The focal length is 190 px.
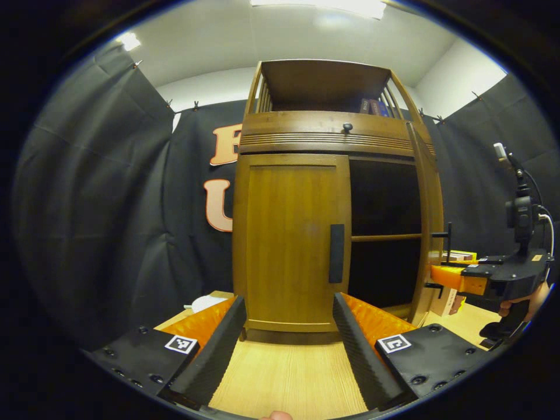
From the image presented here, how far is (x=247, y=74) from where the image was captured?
3.721ft

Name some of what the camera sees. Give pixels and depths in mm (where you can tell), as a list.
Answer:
- table (289, 379)
- black vertical handle (336, 253): 375 mm
- knob (347, 127): 427 mm
- wooden shoe cabinet (324, 137): 448 mm

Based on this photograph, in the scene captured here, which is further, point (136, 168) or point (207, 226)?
point (207, 226)

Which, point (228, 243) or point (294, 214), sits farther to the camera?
point (228, 243)

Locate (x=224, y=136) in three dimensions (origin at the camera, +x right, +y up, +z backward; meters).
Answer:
(-0.339, 0.506, -1.026)

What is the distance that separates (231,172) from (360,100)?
2.758 ft

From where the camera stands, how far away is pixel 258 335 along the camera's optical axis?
1.585 feet

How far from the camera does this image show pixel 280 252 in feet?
1.389

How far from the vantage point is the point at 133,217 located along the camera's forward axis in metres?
0.708

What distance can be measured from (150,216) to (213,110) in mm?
899

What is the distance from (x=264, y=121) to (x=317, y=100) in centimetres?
57.7

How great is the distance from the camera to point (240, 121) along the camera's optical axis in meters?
1.037

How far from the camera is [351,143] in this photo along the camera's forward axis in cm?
43.7

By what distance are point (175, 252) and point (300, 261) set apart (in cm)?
81.9

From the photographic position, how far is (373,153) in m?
0.428

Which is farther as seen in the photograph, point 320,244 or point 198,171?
point 198,171

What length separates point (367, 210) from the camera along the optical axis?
731mm

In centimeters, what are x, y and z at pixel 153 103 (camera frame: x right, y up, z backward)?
(-79.0, 74.6, -76.5)
